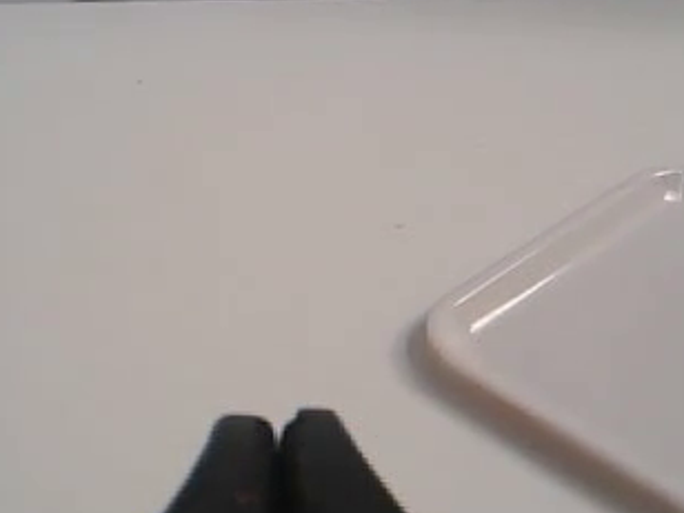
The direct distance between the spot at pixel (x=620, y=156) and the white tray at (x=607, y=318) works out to 133 mm.
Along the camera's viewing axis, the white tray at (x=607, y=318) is 435 mm out.
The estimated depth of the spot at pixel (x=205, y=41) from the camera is 655 mm.
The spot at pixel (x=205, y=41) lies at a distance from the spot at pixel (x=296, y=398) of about 325 mm.
